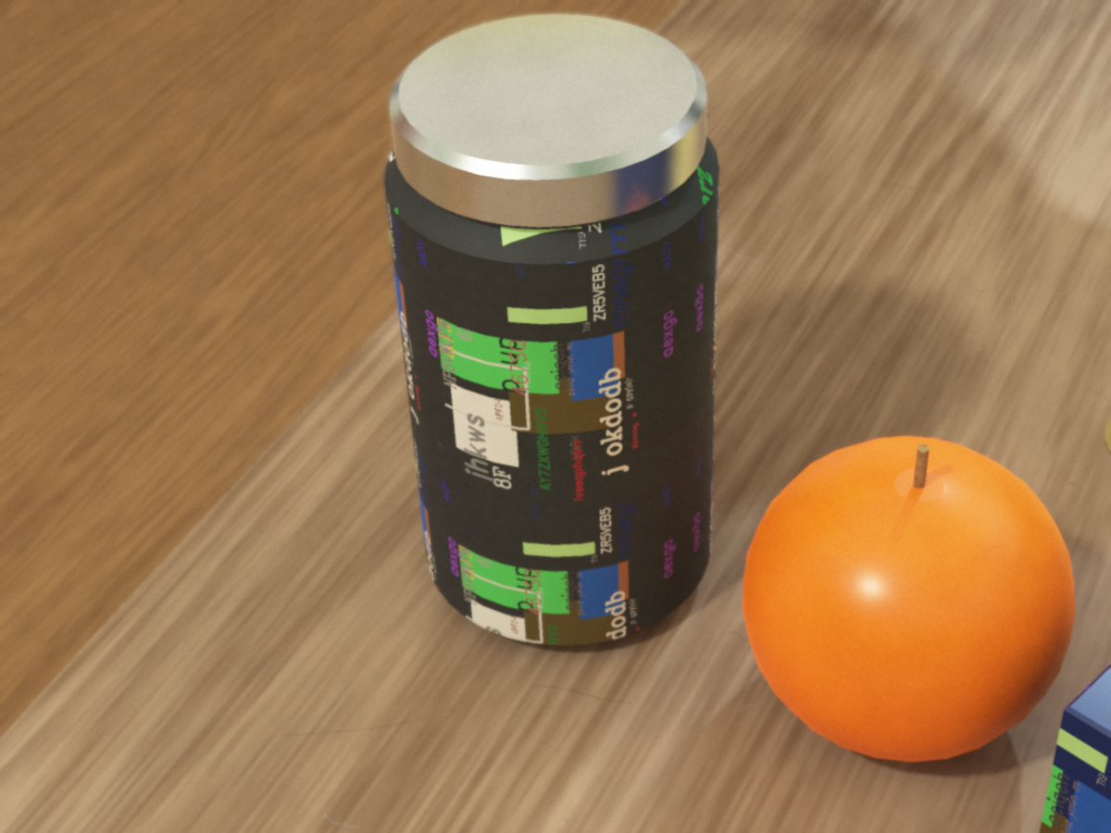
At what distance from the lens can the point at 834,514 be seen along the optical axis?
39.7cm

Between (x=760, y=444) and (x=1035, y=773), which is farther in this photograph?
(x=760, y=444)

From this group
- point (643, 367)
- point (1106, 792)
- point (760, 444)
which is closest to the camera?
point (1106, 792)

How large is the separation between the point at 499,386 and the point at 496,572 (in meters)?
0.056

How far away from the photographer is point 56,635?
1712 millimetres

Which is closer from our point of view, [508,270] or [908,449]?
[508,270]

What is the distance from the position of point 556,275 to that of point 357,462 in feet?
0.483

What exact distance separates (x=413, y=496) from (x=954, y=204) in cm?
20.8

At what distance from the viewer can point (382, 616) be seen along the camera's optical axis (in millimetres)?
467

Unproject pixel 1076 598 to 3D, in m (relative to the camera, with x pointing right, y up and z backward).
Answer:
(0.127, -0.044, -0.463)

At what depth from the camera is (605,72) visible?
39.6cm

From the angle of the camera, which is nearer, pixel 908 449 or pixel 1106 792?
pixel 1106 792

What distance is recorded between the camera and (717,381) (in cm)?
53.2

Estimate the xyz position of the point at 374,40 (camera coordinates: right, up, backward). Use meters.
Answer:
(-0.242, 0.503, -2.541)

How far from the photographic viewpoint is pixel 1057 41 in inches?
26.46

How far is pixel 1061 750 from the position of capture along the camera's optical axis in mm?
370

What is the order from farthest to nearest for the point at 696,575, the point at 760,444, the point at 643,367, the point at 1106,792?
1. the point at 760,444
2. the point at 696,575
3. the point at 643,367
4. the point at 1106,792

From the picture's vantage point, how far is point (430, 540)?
45.7cm

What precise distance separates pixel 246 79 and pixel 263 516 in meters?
2.057

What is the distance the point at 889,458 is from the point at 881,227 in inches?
7.69

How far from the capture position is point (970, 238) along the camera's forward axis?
581 mm

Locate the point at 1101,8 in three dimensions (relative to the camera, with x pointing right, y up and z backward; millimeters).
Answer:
(198, 148, -689)

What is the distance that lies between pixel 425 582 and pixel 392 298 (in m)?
1.630
